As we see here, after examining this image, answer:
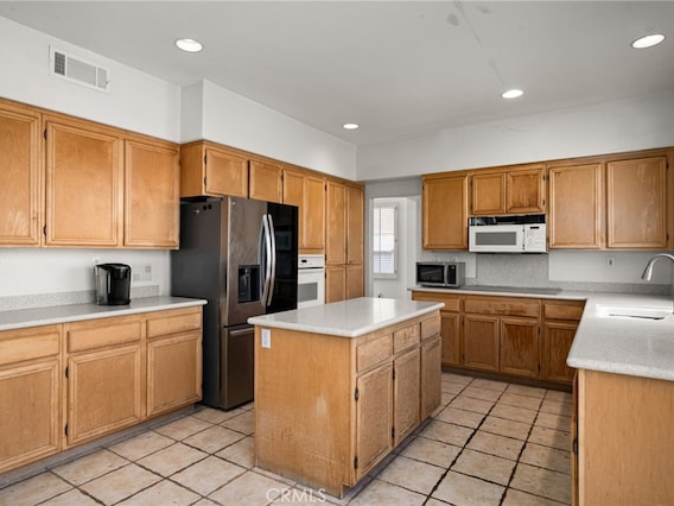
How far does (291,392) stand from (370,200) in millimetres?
3862

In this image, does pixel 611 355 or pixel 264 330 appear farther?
pixel 264 330

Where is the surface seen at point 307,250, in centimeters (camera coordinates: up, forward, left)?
(3, 479, 33)

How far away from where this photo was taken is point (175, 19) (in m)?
2.62

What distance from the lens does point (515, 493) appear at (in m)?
2.35

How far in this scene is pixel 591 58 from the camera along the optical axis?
10.3 ft

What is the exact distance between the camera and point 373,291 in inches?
235

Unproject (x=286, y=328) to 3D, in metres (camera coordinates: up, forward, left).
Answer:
(-0.42, 2.41, 0.28)

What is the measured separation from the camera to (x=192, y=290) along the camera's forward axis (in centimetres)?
366

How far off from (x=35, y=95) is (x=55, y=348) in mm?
1629

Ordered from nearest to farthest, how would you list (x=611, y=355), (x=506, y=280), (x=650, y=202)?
1. (x=611, y=355)
2. (x=650, y=202)
3. (x=506, y=280)

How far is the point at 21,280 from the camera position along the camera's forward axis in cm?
291

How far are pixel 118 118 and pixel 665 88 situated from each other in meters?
4.52

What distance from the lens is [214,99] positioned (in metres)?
3.65

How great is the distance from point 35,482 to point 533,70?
431 centimetres

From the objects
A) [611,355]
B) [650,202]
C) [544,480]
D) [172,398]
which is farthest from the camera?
[650,202]

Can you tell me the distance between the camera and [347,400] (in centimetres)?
224

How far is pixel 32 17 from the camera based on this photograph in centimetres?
261

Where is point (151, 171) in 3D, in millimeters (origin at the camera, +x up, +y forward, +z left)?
(666, 3504, 1520)

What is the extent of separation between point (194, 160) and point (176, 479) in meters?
2.40

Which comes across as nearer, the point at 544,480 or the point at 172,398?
the point at 544,480

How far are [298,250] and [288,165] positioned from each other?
898 mm

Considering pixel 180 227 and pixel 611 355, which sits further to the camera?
pixel 180 227
